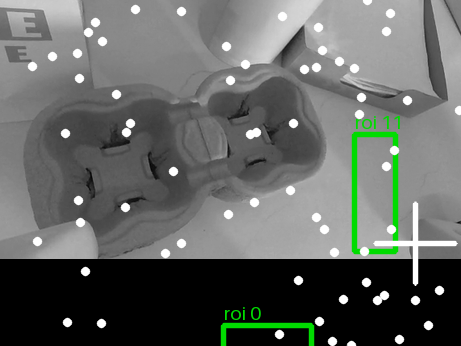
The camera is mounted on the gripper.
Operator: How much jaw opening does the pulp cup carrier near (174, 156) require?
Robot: 9.5 cm
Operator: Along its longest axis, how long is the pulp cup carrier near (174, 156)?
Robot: 20.9 cm
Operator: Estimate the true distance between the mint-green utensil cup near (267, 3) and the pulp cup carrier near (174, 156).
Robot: 15.3 cm
